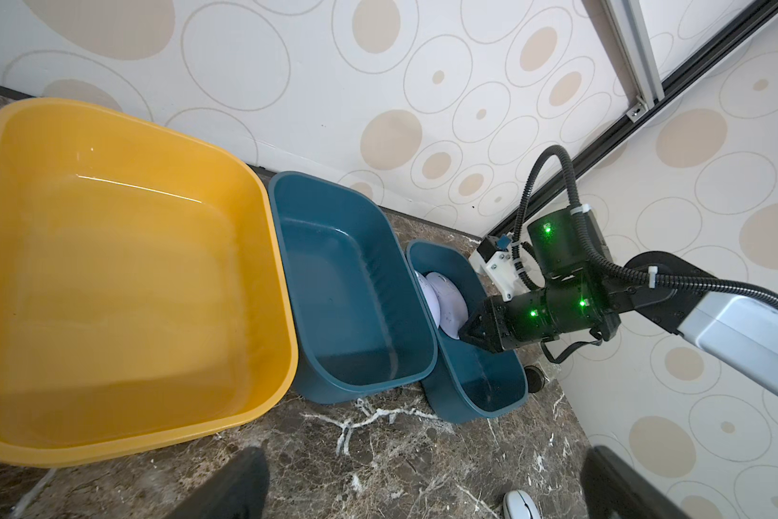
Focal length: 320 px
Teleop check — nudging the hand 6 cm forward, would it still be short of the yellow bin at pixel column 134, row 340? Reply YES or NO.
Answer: YES.
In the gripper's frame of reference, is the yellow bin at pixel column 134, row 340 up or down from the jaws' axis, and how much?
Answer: 5.3 cm down.
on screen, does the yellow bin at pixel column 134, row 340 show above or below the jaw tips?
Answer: Above.
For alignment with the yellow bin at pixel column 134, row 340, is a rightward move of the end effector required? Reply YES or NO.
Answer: NO.
